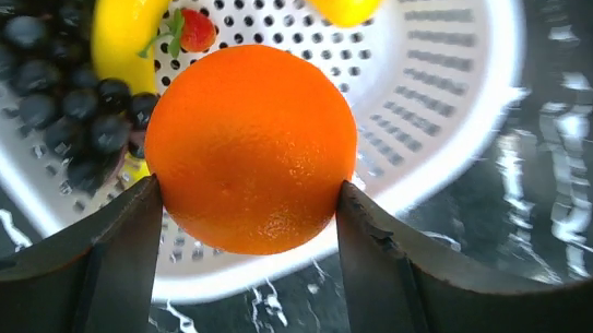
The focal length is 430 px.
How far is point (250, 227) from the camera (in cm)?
13.6
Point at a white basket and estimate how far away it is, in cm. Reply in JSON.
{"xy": [424, 74], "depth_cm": 23.8}
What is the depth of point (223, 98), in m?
0.13
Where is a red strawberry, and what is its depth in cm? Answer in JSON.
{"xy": [198, 36], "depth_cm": 24.6}
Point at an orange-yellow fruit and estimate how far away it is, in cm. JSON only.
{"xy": [251, 137], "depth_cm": 12.8}
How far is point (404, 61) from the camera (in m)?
0.26
